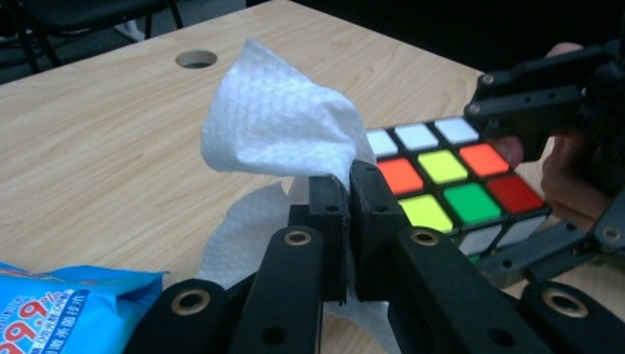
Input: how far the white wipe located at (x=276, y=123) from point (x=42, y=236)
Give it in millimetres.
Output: About 208 millimetres.
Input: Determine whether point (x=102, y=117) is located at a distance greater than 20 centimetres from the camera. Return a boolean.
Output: True
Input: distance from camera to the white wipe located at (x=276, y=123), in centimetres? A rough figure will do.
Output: 10 centimetres, roughly.
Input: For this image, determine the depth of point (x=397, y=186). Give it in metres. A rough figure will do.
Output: Maybe 0.15 metres.
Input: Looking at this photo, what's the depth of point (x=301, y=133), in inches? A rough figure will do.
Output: I'd estimate 4 inches.
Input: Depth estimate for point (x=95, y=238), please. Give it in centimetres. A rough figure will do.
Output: Roughly 21 centimetres.
